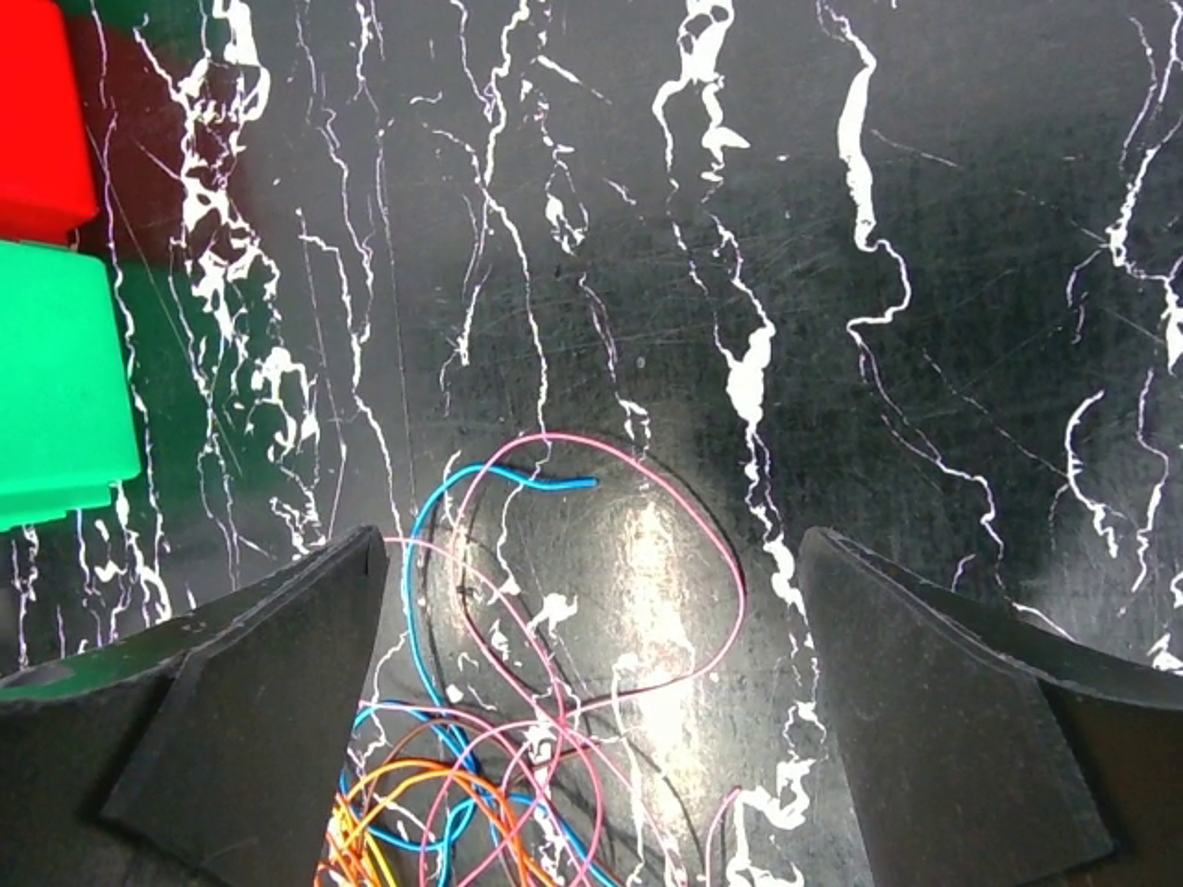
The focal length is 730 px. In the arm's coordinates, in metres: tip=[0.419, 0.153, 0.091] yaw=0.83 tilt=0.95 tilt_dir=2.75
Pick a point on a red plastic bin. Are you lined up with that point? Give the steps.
Red plastic bin: pixel (47, 185)
Going straight down, the gripper lands at: (704, 514)
Gap right in the picture ≈ -0.283 m
Gap up in the picture ≈ 0.136 m
Picture right, in the arm's axes = (cos(yaw), sin(yaw)) = (cos(0.83), sin(0.83)) = (0.675, 0.738)
Picture up, in the arm's axes = (-sin(yaw), cos(yaw)) = (-0.738, 0.675)
Move = gap right · picture right + gap up · picture up = -0.283 · (0.675, 0.738) + 0.136 · (-0.738, 0.675) = (-0.291, -0.117) m
New position = tip + move = (0.419, 0.153) + (-0.291, -0.117) = (0.128, 0.036) m
Length of the move = √((-0.291)² + (-0.117)²) = 0.314 m
Lined up (within 0.02 m)? 0.314 ≥ 0.02, so no
